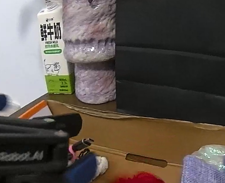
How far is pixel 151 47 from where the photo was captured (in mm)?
355

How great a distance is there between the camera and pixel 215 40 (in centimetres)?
29.1

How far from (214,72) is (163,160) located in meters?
0.154

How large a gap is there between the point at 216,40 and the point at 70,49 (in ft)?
0.885

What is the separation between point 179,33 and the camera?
0.321 m

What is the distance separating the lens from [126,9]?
1.160 ft

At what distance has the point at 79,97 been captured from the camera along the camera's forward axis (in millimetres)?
488

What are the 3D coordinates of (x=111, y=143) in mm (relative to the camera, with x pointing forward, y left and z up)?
(309, 3, -74)

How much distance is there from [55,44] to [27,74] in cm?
33.6

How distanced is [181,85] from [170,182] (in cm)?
16.5

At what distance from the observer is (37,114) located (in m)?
0.313

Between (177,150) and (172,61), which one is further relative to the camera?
(172,61)

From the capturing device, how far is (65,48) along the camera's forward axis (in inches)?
17.45

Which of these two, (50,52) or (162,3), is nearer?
(162,3)

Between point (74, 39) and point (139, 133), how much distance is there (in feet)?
0.751

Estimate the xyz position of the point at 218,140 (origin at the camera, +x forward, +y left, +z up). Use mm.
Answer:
(230, -122, -57)

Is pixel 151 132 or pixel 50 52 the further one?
pixel 50 52

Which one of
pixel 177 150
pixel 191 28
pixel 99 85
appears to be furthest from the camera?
pixel 99 85

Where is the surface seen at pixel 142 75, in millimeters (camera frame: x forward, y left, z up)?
(380, -52, 28)

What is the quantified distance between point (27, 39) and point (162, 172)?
2.086 feet

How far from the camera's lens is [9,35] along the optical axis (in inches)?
29.95

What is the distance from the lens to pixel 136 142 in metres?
0.287

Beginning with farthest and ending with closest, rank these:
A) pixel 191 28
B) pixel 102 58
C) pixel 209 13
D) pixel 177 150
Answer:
pixel 102 58 > pixel 191 28 > pixel 209 13 > pixel 177 150
